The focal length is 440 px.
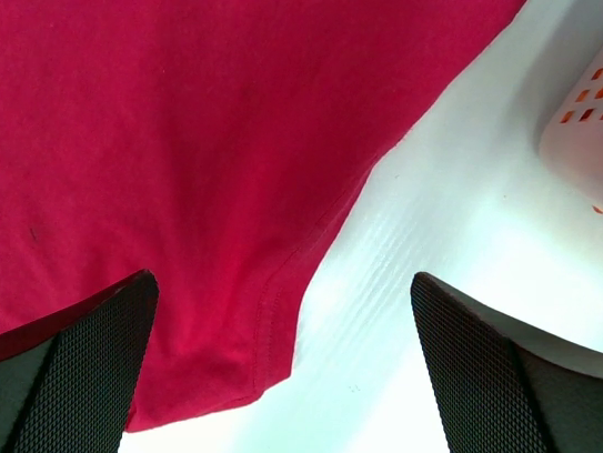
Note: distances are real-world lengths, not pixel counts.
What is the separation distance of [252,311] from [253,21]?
0.419ft

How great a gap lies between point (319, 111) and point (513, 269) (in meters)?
0.13

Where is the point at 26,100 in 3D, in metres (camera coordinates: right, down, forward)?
(-0.110, -0.050, 0.169)

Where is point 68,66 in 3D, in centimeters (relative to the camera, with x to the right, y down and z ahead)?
(-9.2, -6.4, 16.8)

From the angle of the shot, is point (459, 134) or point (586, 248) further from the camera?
point (586, 248)

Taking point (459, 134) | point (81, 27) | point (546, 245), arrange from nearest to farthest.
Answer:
point (81, 27) < point (459, 134) < point (546, 245)

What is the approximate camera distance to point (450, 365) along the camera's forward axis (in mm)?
116

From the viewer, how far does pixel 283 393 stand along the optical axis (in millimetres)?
233

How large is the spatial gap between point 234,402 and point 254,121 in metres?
0.14

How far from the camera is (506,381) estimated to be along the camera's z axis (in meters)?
0.09

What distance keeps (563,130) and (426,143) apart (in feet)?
0.18

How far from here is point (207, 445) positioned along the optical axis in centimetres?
23.6

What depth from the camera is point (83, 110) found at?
17.4 cm

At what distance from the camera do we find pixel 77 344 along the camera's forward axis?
0.304ft

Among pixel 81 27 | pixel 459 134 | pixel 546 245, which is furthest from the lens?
pixel 546 245

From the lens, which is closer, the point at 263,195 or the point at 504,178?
the point at 263,195

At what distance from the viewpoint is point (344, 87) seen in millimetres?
185

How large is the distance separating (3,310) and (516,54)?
0.853 feet

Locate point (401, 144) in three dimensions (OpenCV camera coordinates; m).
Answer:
(0.046, -0.038, 0.202)

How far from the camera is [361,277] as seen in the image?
0.22 m

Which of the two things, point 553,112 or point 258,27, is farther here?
point 553,112

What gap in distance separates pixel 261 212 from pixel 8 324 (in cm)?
12.8

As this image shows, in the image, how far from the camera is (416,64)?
7.36 inches
